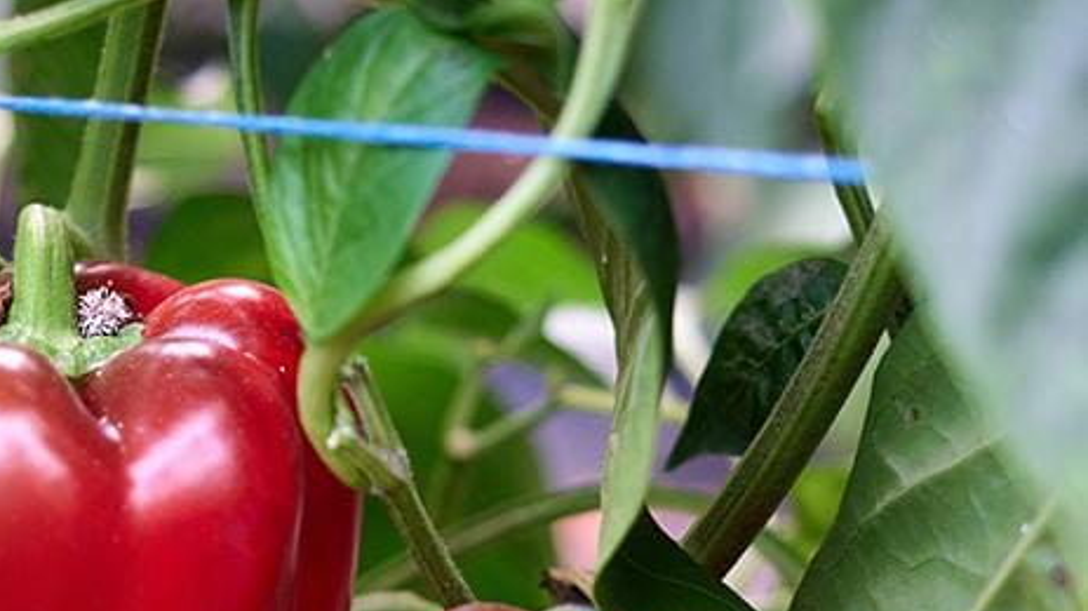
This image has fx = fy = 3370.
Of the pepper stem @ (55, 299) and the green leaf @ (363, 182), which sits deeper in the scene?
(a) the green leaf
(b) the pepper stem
(b) the pepper stem
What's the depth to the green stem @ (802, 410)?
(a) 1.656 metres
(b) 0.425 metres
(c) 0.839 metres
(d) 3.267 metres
(b) 0.425 metres
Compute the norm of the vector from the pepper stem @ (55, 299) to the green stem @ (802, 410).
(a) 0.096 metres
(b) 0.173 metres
(a) 0.096 metres
